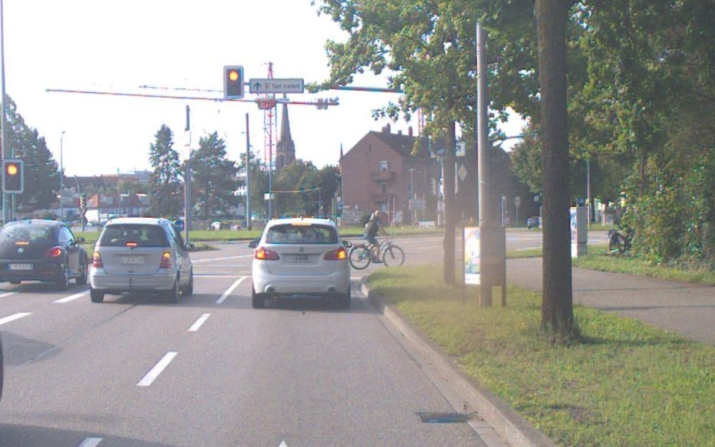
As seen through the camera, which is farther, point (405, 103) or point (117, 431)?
point (405, 103)

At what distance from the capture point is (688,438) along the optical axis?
8.03m

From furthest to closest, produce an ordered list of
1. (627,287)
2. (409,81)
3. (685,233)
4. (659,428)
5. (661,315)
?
(685,233) → (627,287) → (409,81) → (661,315) → (659,428)

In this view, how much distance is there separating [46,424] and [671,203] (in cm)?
1950

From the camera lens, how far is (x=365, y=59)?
25582 millimetres

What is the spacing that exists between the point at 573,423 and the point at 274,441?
2.10m

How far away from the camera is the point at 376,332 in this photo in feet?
58.4

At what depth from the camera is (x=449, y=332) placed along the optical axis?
1546cm

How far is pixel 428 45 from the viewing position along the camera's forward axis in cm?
2397

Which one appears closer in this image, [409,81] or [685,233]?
[409,81]

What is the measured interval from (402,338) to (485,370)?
5.16 meters

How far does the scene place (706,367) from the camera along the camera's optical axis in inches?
456

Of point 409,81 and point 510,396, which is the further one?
point 409,81

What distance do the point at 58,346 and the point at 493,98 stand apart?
34.8 ft

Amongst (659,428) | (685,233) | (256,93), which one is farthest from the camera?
(256,93)

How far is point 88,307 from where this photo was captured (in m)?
22.5

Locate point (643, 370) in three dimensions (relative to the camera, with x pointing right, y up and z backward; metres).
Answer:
(2.73, -1.34, -12.01)

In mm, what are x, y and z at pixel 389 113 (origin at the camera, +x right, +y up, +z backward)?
(603, 1993, -23696)

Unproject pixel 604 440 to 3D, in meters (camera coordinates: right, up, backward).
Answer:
(1.57, -1.31, -7.96)

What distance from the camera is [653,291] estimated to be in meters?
21.8

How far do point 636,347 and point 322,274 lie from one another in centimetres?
905

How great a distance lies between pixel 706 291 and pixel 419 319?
5.80m

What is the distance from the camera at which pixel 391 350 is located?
15396mm
